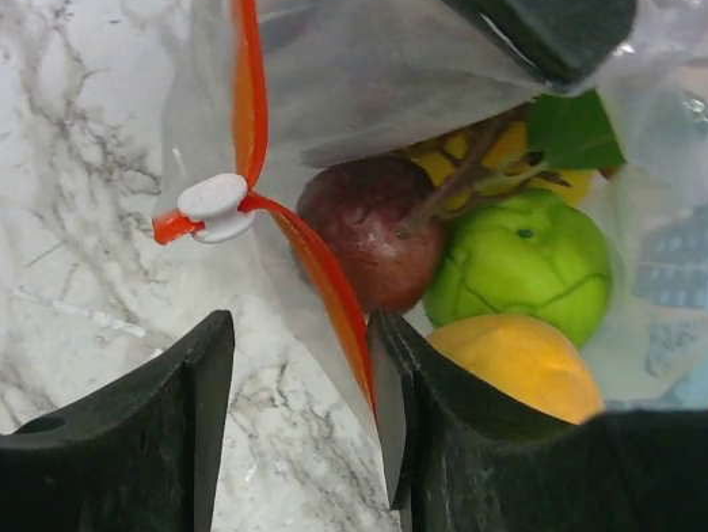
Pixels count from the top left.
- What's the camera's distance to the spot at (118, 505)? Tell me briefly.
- Roughly 64 millimetres.
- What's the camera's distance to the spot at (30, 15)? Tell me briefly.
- Roughly 335 millimetres.
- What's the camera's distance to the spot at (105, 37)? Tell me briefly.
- Roughly 334 millimetres.
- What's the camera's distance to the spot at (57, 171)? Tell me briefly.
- Roughly 329 millimetres.
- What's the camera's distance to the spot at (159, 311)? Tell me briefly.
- Roughly 324 millimetres.
